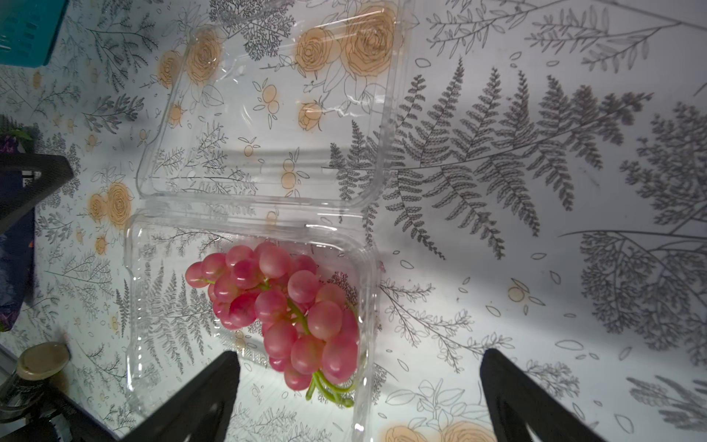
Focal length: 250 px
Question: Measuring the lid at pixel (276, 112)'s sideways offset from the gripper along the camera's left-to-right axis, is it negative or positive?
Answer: negative

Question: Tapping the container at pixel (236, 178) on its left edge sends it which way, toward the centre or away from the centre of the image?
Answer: toward the centre

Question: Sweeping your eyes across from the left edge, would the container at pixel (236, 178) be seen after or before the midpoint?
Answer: before

